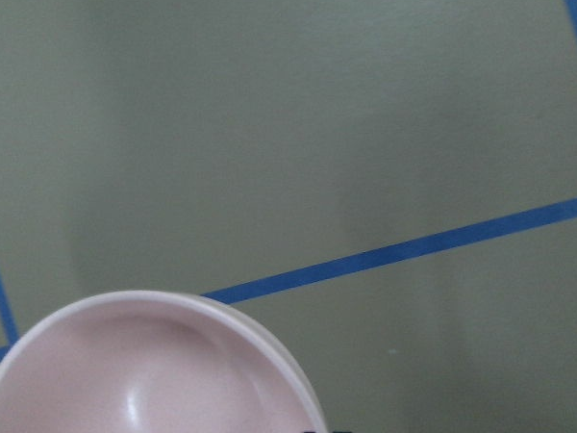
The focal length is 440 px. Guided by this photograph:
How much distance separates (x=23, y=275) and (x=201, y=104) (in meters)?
0.17

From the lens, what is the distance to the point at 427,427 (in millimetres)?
255

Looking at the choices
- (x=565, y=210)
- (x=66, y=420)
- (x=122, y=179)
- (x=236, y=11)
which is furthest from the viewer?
(x=122, y=179)

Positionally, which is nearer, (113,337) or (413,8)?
(113,337)

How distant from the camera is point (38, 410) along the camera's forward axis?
171 millimetres

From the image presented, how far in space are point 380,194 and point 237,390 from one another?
0.432ft

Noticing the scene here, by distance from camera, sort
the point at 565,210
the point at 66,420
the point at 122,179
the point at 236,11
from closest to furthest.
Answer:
the point at 66,420 → the point at 565,210 → the point at 236,11 → the point at 122,179

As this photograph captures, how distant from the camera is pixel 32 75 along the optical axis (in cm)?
29.5

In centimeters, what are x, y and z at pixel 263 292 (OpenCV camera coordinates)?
(-1.5, 4.7, 27.1)

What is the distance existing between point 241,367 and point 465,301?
13.5cm

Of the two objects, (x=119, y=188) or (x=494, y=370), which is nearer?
(x=494, y=370)

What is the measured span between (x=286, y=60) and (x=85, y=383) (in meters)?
0.20

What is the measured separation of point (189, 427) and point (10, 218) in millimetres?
210

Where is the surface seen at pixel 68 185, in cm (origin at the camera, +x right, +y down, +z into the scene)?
(-14.5, -2.1, 29.3)

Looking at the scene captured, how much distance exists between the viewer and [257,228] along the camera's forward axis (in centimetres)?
27.0

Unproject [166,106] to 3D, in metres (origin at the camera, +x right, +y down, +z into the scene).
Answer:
(-0.076, -0.069, 0.277)

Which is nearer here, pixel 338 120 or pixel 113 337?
pixel 113 337

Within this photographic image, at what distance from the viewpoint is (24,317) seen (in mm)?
306

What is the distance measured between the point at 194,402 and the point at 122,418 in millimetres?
30

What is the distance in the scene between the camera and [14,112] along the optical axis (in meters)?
0.30

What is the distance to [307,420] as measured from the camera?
17.2 centimetres

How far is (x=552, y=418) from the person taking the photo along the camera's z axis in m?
0.24

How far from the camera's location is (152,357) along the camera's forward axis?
0.18 m
